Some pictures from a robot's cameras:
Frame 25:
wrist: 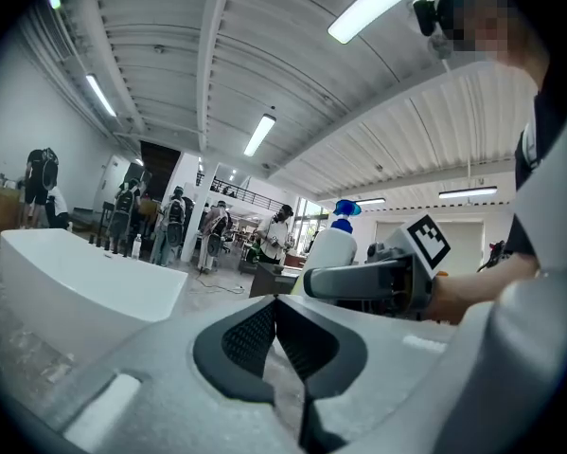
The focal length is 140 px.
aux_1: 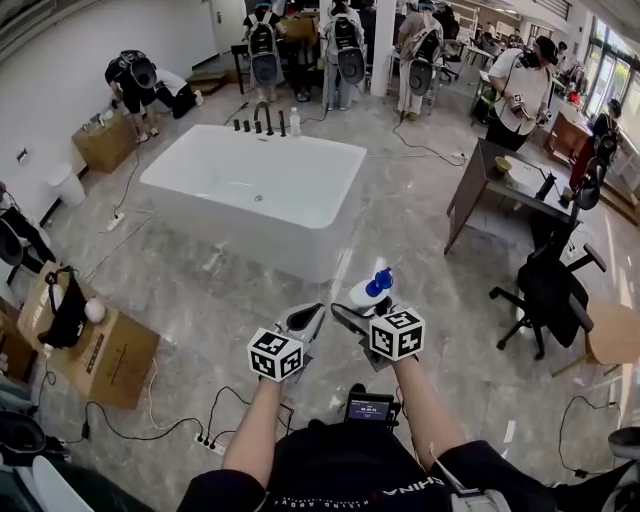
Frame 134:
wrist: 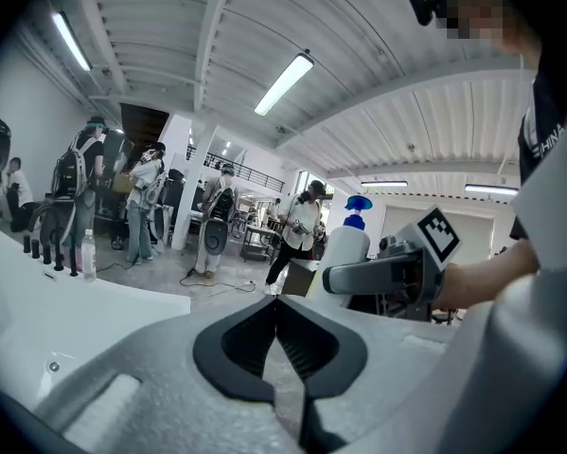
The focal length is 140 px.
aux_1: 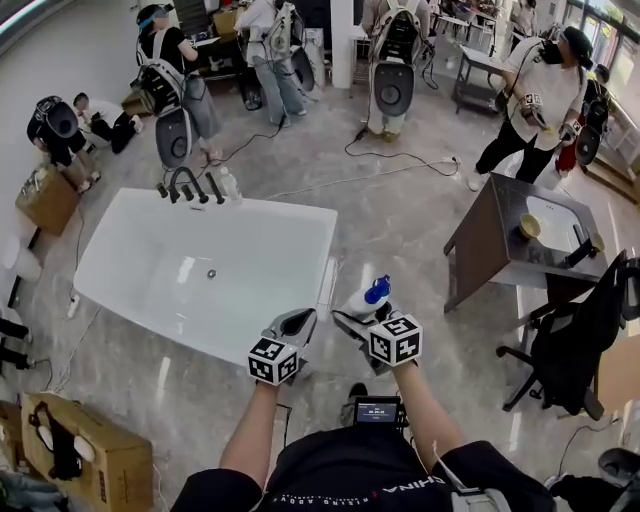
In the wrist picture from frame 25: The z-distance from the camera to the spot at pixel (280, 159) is 3.2 meters.
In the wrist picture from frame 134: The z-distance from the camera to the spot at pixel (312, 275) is 1.0 meters.
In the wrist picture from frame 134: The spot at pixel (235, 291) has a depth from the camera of 1.7 meters.
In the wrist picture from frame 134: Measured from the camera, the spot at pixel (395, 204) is 4.2 meters away.
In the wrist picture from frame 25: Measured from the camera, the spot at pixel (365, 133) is 1.8 meters away.
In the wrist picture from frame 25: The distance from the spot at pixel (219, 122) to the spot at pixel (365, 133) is 2.5 meters.
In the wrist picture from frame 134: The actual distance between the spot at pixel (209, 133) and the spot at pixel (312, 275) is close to 3.1 meters.
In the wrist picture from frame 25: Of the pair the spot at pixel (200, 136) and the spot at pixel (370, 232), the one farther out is the spot at pixel (370, 232).
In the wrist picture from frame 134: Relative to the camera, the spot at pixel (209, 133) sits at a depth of 2.3 meters.
